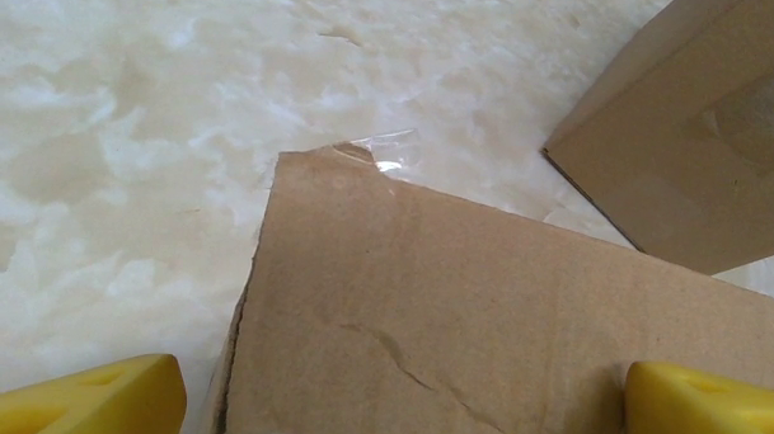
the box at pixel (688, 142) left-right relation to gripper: right
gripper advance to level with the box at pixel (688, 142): 19.4 cm
